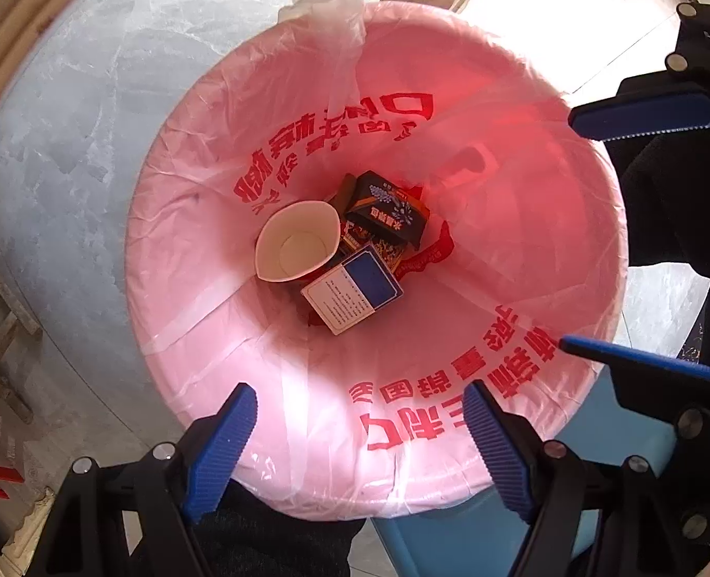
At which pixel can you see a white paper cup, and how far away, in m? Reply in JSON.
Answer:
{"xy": [296, 248], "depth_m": 0.271}

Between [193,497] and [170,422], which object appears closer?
[193,497]

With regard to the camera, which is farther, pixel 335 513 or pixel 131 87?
pixel 131 87

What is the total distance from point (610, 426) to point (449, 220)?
0.27 m

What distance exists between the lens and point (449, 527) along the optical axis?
0.24m

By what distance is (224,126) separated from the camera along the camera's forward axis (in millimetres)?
119

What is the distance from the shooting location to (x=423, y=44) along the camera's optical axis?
0.12 meters

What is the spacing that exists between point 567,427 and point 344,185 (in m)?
0.33

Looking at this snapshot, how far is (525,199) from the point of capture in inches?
7.72

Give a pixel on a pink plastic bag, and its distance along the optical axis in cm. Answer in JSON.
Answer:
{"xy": [195, 303], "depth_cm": 14.8}

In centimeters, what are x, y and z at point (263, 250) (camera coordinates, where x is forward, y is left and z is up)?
(25.9, 7.6, 3.2)

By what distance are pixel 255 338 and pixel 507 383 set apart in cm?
18.0

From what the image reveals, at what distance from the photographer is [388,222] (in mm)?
324

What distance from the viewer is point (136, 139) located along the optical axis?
32.4 cm

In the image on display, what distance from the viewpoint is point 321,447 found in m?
0.17

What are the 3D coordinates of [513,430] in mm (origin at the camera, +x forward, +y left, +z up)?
(77, -45, -40)

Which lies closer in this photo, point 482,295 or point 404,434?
point 404,434

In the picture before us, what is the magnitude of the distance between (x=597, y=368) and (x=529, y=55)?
6.95 inches

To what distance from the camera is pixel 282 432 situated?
0.17 meters

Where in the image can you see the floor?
(61, 141)

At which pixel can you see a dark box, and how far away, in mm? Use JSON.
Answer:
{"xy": [388, 212], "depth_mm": 323}
